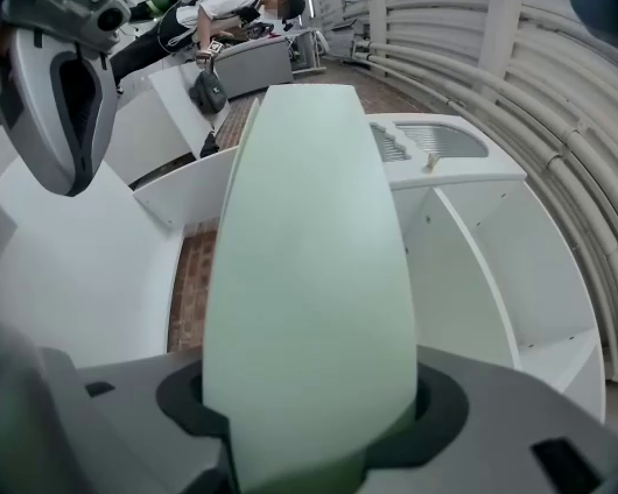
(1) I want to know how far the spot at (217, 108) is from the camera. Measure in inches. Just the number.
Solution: 41.8
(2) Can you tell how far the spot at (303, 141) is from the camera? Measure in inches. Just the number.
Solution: 3.2
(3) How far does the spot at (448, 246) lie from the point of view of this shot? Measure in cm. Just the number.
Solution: 26.2
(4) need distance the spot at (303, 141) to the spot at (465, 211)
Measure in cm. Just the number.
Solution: 49.2
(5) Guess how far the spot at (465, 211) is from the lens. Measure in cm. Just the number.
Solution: 36.2
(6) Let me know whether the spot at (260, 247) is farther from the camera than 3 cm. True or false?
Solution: true
